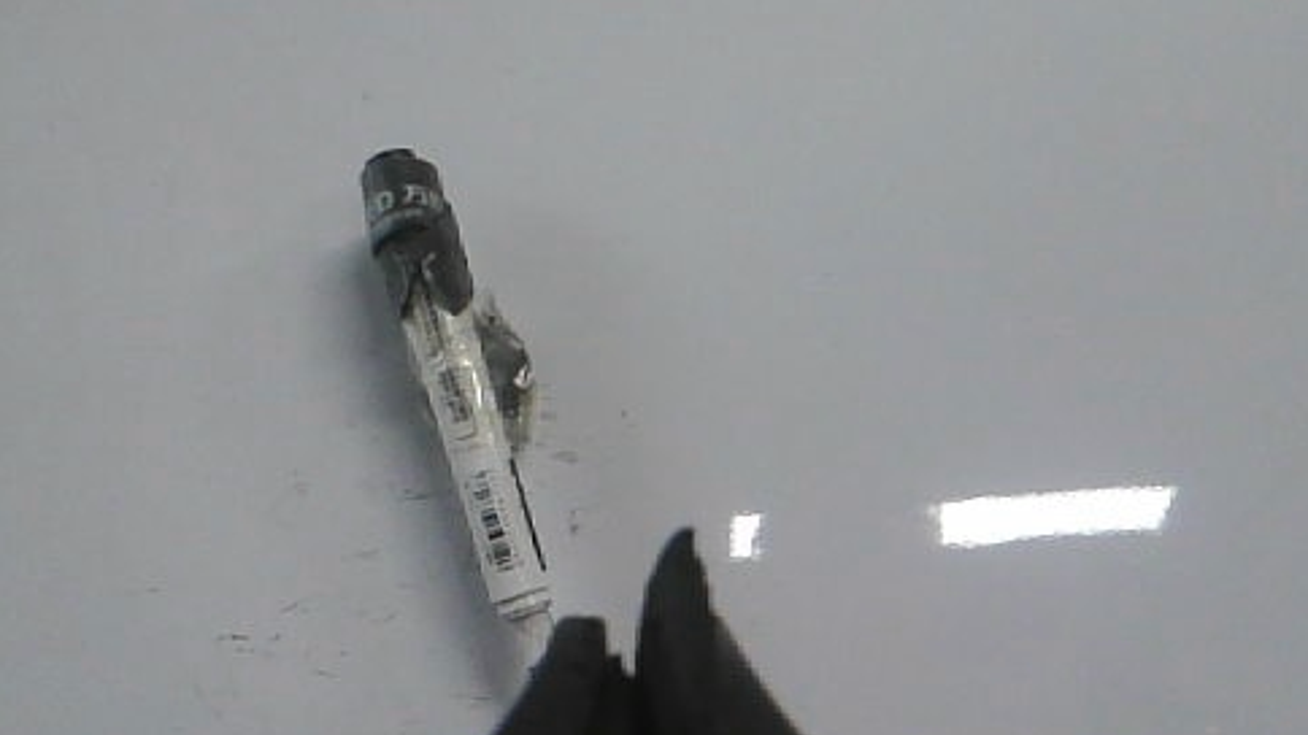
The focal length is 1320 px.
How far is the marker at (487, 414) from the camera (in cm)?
32.2
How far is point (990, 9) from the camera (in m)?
0.351
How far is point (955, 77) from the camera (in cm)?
34.9
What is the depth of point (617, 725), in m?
0.112
